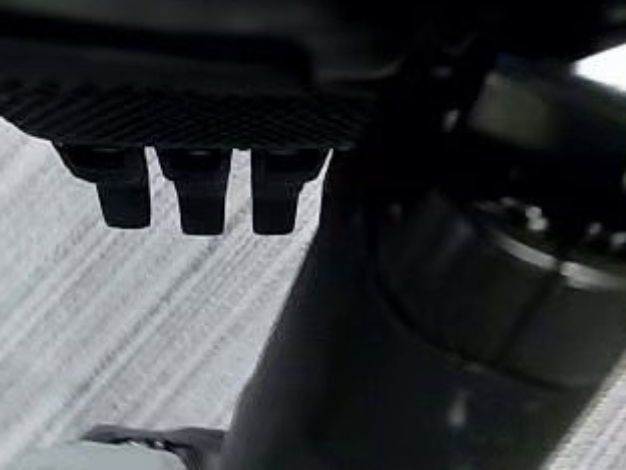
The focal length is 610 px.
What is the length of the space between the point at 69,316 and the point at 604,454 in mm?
561

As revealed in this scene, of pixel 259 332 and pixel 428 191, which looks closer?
pixel 428 191

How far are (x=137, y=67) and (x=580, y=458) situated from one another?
26.48 inches

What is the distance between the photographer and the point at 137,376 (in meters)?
0.58

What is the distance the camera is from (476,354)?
0.177ft

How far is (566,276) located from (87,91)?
0.05 meters

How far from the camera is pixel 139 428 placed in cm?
56.5

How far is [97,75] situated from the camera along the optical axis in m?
0.06

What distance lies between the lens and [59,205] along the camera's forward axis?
24.43 inches

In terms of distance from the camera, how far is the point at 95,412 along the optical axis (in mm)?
564

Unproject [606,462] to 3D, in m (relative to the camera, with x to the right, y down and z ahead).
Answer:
(0.296, 0.231, 0.618)

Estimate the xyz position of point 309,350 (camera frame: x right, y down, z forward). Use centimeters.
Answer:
(0.0, 1.2, 6.2)

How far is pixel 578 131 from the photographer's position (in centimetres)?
5.6

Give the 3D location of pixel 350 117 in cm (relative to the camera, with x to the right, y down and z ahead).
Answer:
(0.4, -1.3, 7.1)

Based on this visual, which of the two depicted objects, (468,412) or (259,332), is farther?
(259,332)

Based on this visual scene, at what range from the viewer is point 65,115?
0.249ft

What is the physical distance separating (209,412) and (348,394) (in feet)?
1.82

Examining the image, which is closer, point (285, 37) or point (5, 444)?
point (285, 37)

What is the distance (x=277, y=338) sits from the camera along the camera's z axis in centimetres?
6.7

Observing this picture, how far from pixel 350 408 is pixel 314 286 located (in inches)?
0.51
